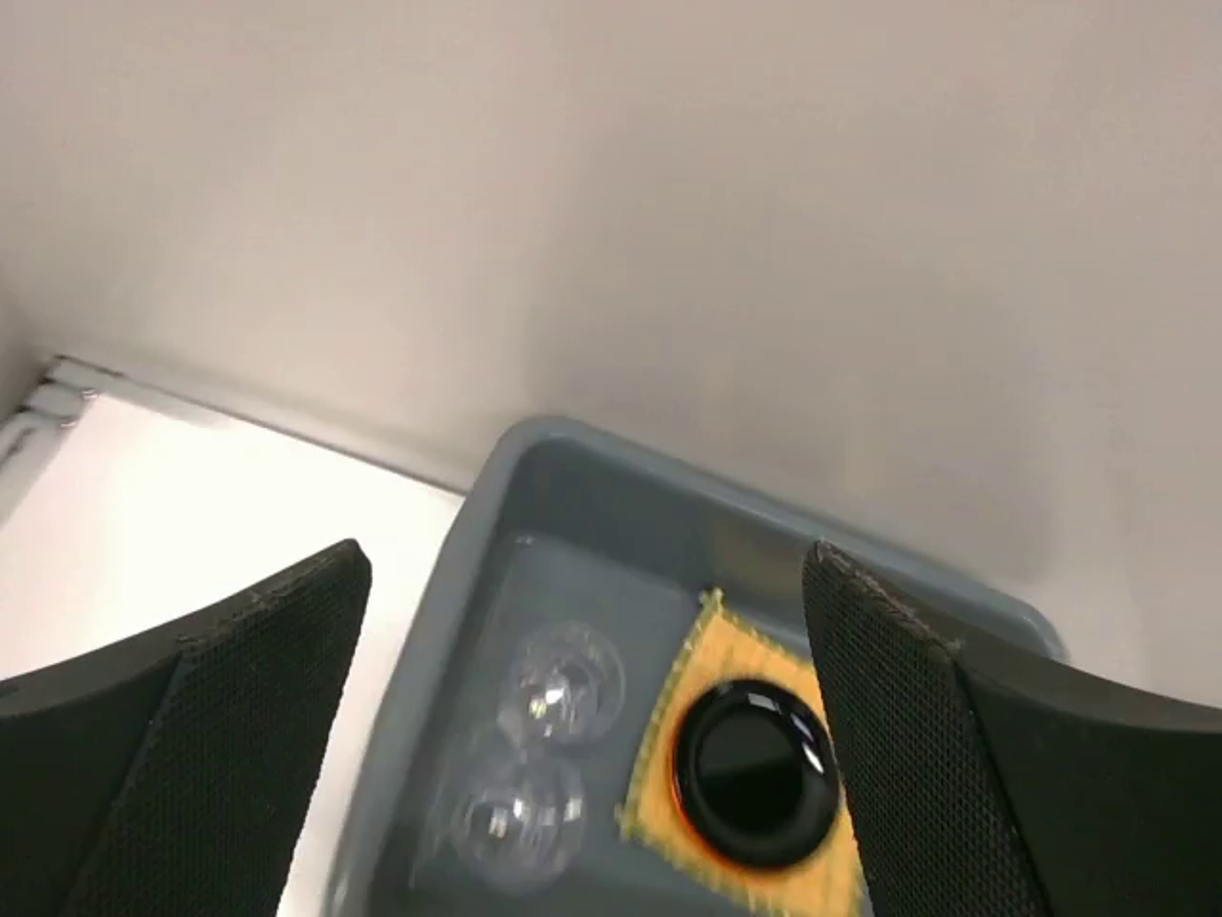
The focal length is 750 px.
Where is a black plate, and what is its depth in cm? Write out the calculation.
Pixel: (757, 782)
Edges: (756, 681), (756, 868)
Size in pixels = 868 - 681 = 187 px
True size: about 14.3 cm
Distance from the camera = focal length * true size / size in pixels = 750 * 14.3 / 187 = 57.4 cm
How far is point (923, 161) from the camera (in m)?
0.35
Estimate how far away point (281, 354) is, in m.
0.57
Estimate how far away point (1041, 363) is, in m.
0.43
